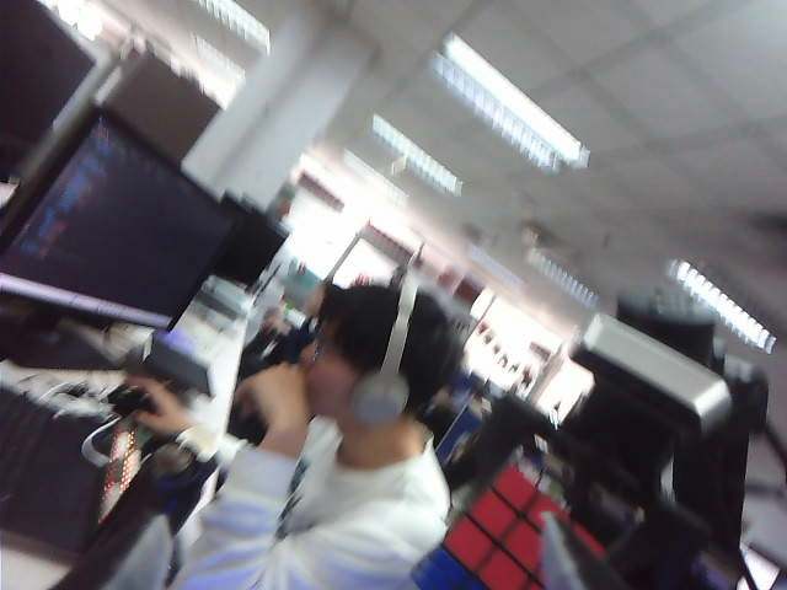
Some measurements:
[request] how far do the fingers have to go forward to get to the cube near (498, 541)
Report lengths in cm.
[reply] Something like 11.1 centimeters.
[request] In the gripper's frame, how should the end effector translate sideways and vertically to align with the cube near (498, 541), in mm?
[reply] In the end effector's frame, pointing the fingers straight at the cube near (498, 541) calls for a shift of 53 millimeters to the right and 150 millimeters down.
